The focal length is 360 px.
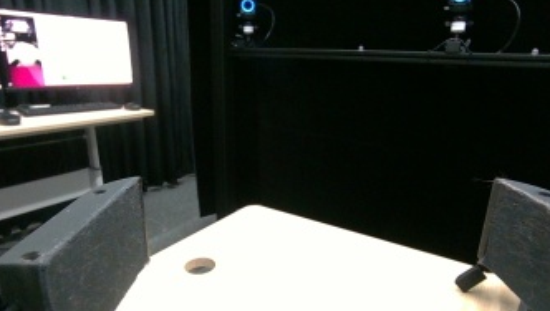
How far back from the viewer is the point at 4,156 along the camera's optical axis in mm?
1905

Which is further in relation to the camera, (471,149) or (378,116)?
(378,116)

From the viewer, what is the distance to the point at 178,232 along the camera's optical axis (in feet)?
7.08

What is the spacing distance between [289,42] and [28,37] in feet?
4.08

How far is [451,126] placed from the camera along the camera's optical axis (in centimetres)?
127.1

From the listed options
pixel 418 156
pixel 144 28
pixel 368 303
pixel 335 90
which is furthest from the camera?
pixel 144 28

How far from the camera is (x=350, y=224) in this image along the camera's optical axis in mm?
1618

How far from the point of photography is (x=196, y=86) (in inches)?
69.91

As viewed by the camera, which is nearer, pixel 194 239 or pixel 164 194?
pixel 194 239

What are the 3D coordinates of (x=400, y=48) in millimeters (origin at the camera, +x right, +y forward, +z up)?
(461, 1326, 393)

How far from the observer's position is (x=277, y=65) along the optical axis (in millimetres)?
1734

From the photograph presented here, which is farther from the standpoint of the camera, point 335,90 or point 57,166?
point 57,166

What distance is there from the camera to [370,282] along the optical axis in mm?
532

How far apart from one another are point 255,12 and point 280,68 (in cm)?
28.3

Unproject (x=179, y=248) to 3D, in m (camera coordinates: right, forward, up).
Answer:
(-0.165, 0.623, -0.163)

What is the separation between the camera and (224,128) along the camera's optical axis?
5.909 feet

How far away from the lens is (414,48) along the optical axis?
4.241 ft

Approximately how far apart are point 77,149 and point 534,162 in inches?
90.53

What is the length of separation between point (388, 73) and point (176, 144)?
6.553 feet

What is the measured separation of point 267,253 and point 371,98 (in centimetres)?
101.5

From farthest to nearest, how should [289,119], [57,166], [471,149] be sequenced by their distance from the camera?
[57,166], [289,119], [471,149]

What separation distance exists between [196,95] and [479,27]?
1.23 m

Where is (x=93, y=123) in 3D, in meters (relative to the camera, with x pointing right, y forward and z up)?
(-0.832, 1.666, 0.148)
